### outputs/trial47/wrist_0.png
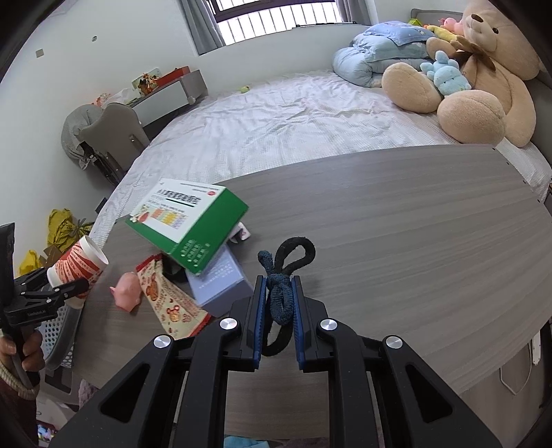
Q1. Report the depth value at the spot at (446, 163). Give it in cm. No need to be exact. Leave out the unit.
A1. 22

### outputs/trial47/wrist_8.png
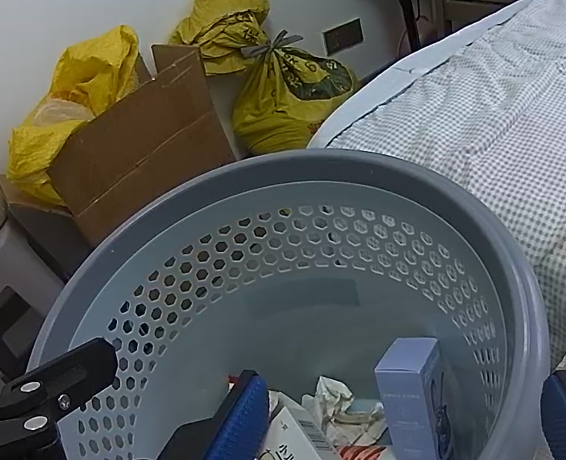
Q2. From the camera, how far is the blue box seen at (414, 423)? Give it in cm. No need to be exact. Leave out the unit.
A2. 29

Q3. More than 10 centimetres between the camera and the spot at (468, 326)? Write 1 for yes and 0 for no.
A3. 1

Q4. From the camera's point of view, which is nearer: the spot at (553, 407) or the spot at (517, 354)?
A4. spot at (553, 407)

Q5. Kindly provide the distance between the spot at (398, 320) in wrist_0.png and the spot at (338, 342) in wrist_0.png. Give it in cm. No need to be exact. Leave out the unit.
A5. 11

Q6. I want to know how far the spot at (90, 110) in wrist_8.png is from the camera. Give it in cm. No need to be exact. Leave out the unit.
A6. 88

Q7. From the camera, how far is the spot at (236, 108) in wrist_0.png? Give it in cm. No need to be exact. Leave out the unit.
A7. 89

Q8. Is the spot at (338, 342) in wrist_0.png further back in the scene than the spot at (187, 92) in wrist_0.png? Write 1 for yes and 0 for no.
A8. 0

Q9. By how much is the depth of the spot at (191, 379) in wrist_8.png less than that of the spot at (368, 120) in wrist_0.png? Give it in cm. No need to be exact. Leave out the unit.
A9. 20

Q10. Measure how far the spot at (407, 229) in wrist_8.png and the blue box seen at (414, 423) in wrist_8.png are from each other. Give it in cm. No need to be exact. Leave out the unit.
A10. 13

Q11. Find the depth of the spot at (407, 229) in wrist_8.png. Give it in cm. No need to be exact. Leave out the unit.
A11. 27

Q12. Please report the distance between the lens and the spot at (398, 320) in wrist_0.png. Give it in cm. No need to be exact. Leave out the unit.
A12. 14

